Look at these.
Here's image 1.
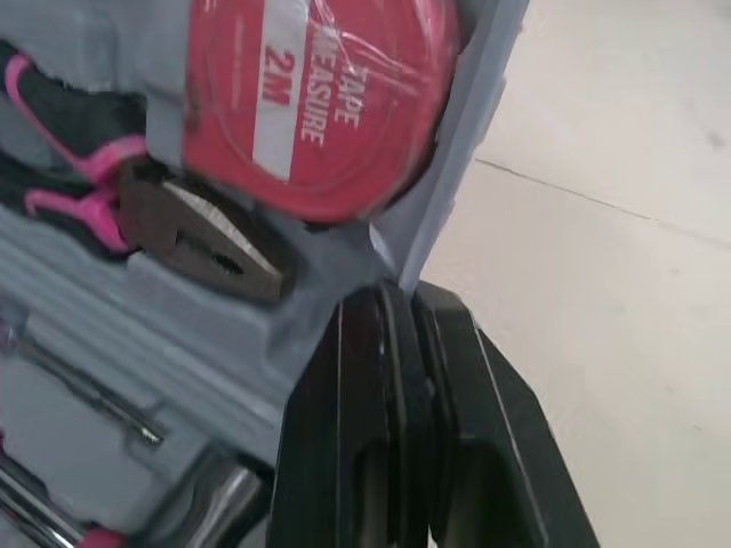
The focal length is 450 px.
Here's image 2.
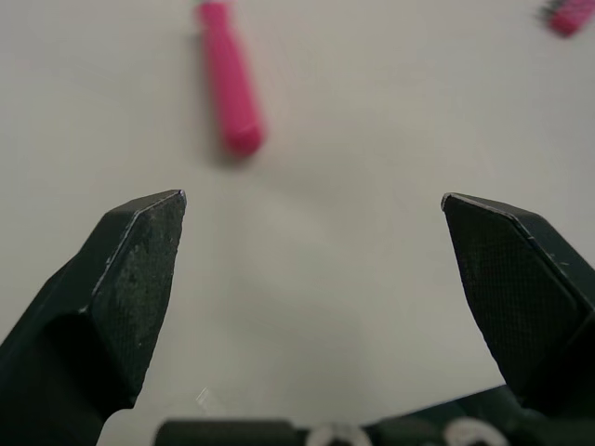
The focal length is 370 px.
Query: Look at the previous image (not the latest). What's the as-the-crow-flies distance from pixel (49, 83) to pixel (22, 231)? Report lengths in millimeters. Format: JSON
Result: {"value_mm": 56}
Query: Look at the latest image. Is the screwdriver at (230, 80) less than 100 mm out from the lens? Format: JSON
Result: {"value": false}
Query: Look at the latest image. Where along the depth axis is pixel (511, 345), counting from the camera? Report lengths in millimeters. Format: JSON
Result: {"value_mm": 68}
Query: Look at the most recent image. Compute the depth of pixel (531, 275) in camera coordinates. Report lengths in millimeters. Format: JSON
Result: {"value_mm": 63}
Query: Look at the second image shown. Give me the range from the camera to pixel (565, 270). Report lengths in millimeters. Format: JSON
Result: {"value_mm": 58}
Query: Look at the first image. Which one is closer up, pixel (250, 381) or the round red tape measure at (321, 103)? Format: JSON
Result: {"value": "round red tape measure at (321, 103)"}
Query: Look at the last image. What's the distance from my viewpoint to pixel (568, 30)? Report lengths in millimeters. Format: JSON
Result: {"value_mm": 222}
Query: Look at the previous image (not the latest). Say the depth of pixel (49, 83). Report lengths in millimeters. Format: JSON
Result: {"value_mm": 107}
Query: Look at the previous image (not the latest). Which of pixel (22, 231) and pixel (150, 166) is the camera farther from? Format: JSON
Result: {"value": "pixel (22, 231)"}
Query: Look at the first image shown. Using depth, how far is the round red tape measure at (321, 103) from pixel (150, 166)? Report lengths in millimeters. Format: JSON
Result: {"value_mm": 56}
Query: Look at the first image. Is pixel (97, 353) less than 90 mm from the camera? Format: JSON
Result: {"value": false}
